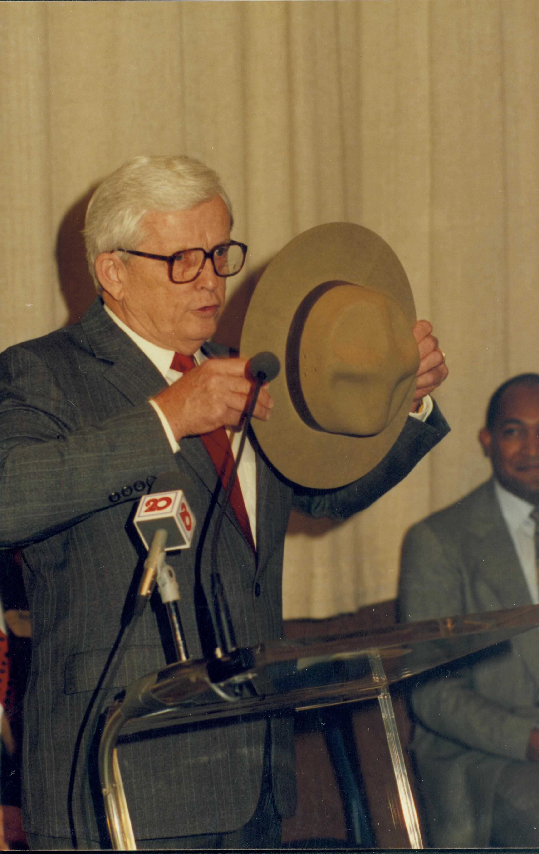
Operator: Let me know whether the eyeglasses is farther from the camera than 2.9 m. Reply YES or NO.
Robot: NO
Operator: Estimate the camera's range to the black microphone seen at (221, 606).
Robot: Around 1.60 m.
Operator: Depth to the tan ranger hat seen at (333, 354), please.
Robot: The tan ranger hat seen at (333, 354) sits about 1.60 m away.
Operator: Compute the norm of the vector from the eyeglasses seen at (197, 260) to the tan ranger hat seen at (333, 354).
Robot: Close to 0.24 m.
